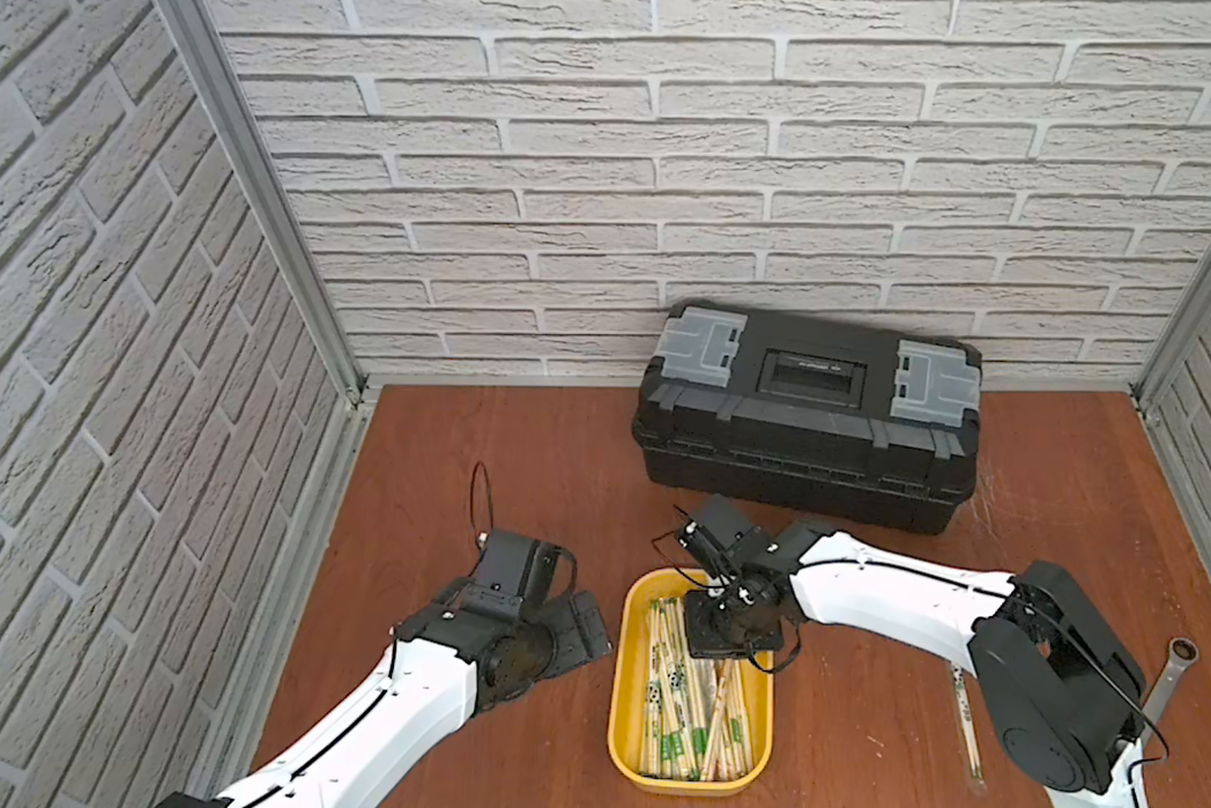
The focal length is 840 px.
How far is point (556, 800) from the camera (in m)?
0.863
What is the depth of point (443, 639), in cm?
60.8
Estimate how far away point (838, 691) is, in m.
0.936
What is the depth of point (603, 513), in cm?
108.8
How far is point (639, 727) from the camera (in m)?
0.898
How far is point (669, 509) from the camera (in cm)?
109.4
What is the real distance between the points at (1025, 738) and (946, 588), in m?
0.108
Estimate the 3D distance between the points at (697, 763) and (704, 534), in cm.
25.6
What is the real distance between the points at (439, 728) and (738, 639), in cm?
33.7
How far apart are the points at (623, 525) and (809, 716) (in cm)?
34.1
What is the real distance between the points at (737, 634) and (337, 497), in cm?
61.7
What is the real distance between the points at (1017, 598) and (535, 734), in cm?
55.6
